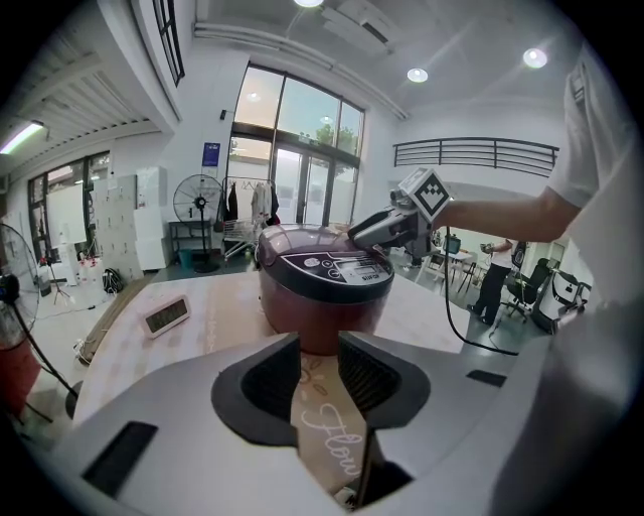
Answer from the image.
The distance separating the cooker near (x=327, y=278) and the surface at (x=233, y=142) is roughly 3.71 meters.
Between the cooker near (x=327, y=278) and the surface at (x=251, y=165), the one closer to the camera is the cooker near (x=327, y=278).
Between the surface at (x=368, y=205) and the surface at (x=274, y=131), the distance is 3.38 meters.
